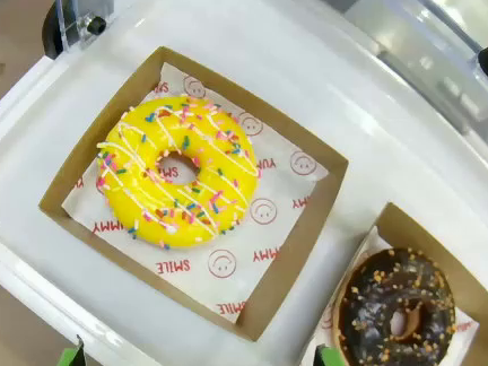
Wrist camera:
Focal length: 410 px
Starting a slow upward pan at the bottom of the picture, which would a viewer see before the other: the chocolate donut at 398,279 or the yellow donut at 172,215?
the chocolate donut

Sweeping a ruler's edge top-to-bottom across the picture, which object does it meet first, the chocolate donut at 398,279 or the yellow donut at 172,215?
the yellow donut

